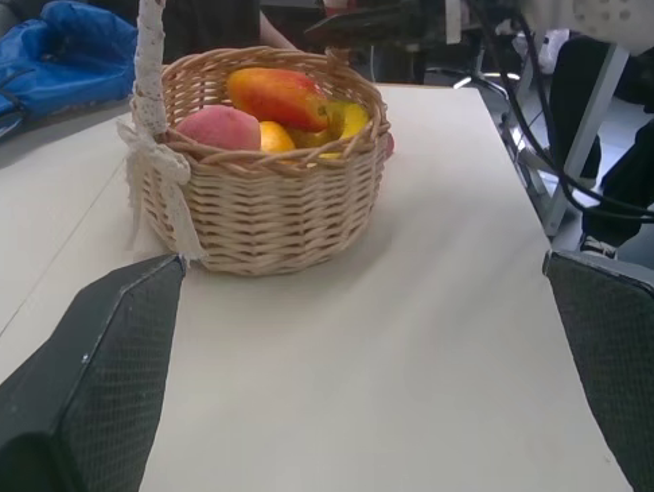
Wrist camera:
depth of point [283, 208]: 35.3 cm
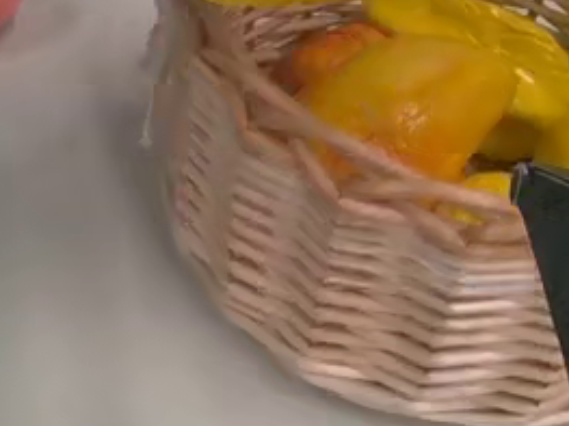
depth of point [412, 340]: 24.3 cm
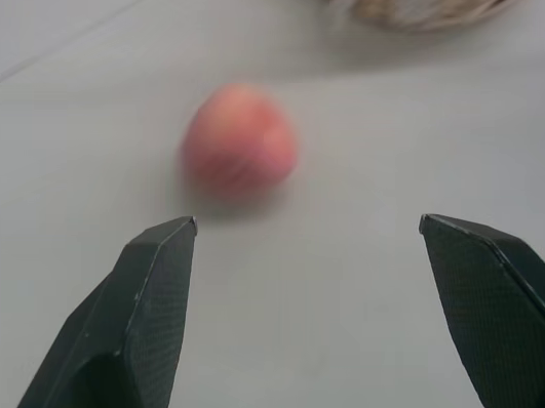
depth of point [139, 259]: 7.1 cm
